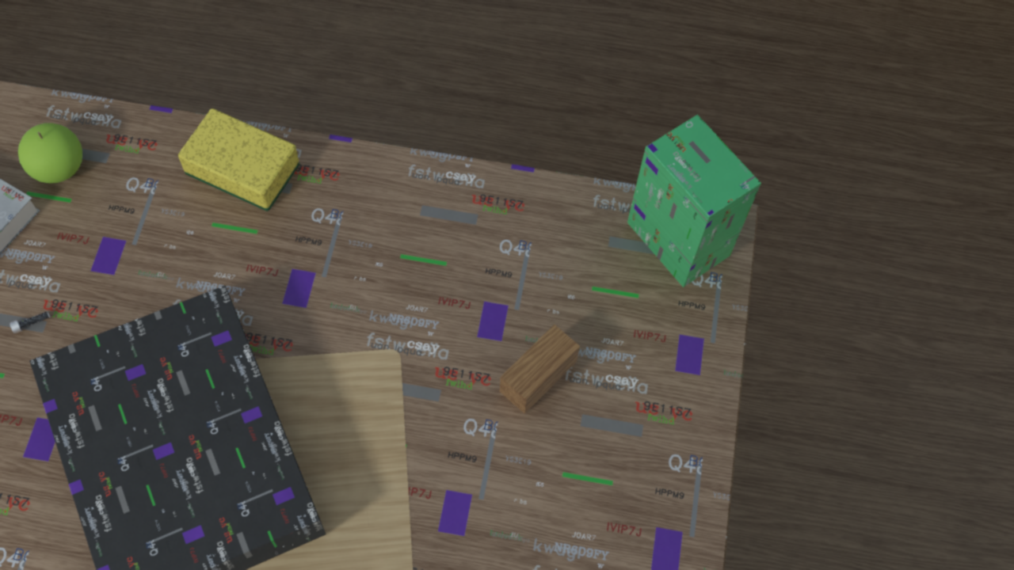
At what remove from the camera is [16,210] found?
1.266 meters

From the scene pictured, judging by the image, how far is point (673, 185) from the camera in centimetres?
116.7

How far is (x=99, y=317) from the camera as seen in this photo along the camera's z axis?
1.246m

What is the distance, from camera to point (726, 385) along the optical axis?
123.3 cm

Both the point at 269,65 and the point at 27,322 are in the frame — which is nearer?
the point at 27,322

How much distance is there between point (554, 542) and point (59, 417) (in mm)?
484

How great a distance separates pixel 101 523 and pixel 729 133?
60.18 inches

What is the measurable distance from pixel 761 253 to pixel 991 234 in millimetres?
432

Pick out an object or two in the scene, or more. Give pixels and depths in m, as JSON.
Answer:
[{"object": "sponge", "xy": [239, 159], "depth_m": 1.287}, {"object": "box", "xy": [691, 199], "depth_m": 1.153}]

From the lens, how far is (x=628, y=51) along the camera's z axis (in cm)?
238.0

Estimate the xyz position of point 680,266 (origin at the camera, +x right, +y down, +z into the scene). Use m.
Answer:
(0.181, -0.019, 1.255)

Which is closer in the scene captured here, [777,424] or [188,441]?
[188,441]

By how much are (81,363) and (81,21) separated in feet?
4.637

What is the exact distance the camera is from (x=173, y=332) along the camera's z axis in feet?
3.875

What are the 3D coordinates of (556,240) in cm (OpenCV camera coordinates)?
(5.3, -4.8, 130.0)

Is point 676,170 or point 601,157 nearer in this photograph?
point 676,170

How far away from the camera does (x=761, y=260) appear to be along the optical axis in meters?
2.187

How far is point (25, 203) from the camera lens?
4.164ft
